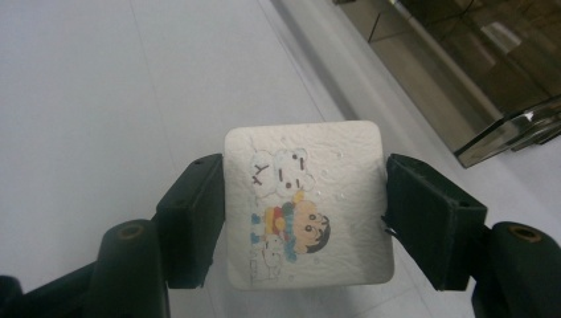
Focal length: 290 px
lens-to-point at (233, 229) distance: 8.6 cm
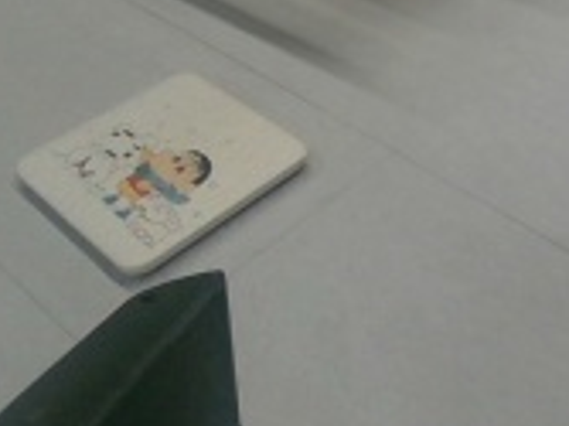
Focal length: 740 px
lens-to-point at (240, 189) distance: 19.6 cm
